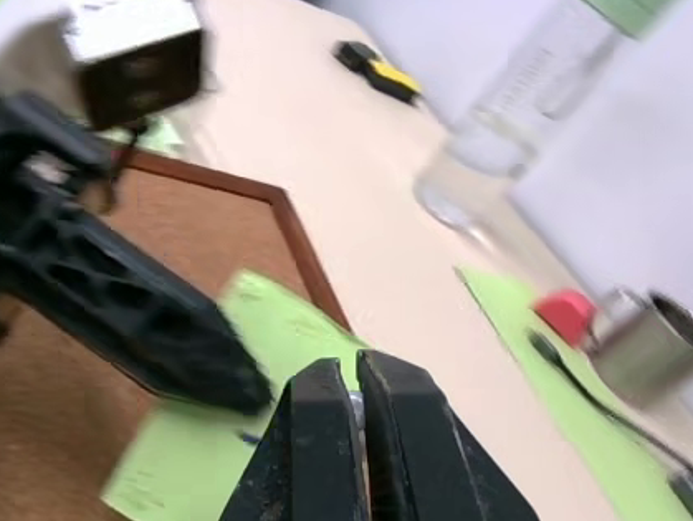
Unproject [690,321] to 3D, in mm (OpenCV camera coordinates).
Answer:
(288, 53, 569)

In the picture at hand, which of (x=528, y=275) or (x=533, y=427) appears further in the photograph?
(x=528, y=275)

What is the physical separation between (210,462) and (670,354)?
0.47 meters

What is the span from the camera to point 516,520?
0.214 feet

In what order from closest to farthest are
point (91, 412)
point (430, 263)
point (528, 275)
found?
point (91, 412), point (430, 263), point (528, 275)

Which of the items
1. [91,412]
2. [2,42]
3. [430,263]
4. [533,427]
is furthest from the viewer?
[430,263]

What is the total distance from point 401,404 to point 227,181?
0.34 m

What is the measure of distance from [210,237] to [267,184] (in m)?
0.07

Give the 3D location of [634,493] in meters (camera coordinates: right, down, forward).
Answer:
(0.194, 0.159, 0.446)

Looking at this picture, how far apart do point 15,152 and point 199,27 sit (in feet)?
0.19

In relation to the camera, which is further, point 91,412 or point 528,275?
point 528,275

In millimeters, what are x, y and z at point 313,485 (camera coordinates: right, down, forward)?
(-3, 23, 65)

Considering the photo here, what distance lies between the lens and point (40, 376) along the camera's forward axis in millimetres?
226

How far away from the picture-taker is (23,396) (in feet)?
0.71

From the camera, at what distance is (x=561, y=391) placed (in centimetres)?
49.4

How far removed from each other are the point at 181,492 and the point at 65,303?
0.06 metres

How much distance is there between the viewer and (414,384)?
0.273ft

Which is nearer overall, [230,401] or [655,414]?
[230,401]

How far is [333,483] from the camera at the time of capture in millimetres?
65

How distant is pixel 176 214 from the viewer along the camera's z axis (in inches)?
13.88

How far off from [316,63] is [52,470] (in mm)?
580

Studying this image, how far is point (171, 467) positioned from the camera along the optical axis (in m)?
0.15

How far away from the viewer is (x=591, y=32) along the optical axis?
511 millimetres
